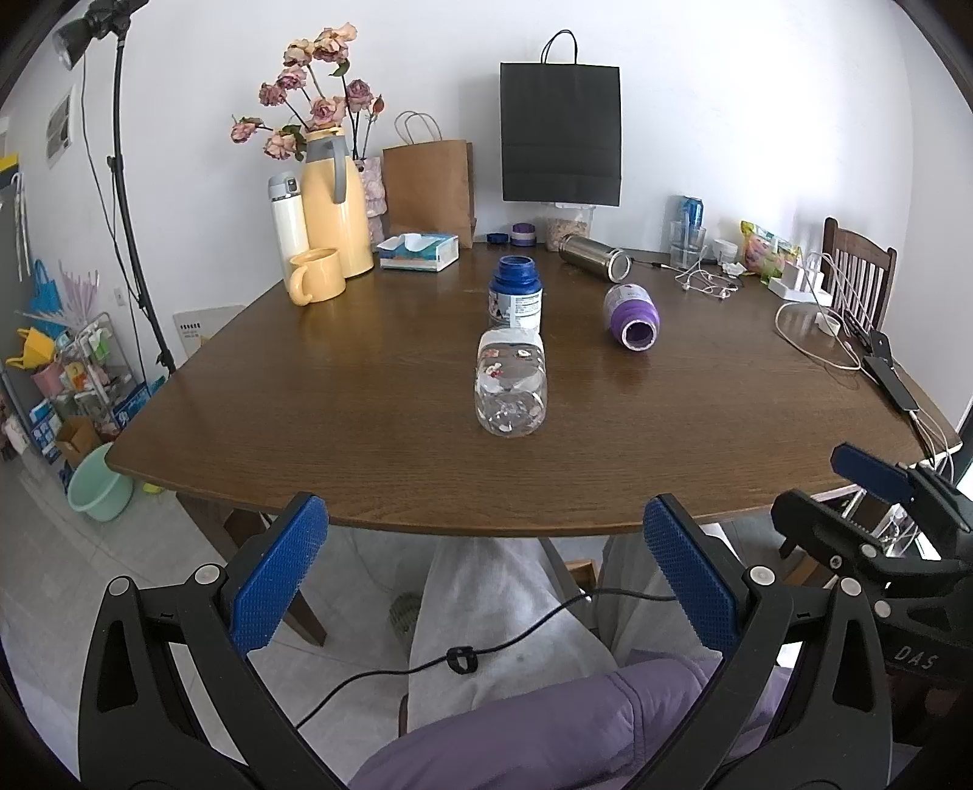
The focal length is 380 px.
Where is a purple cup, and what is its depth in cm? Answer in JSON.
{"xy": [631, 309], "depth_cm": 41.0}
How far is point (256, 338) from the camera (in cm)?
49.4
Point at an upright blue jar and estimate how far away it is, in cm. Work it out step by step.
Position in the image: (515, 296)
Edge pixels: (488, 290), (542, 295)
Size in the image = sqrt((542 - 488)^2 + (295 - 290)^2) = 54 px
Actual size: about 6.3 cm
Distance from the camera = focal length * actual size / size in the image = 380 * 6.3 / 54 = 44.3 cm
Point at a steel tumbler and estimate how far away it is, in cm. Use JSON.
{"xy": [595, 257], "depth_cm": 63.8}
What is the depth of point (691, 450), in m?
0.299
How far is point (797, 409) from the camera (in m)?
0.334
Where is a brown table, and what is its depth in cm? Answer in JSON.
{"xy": [365, 425], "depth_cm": 33.5}
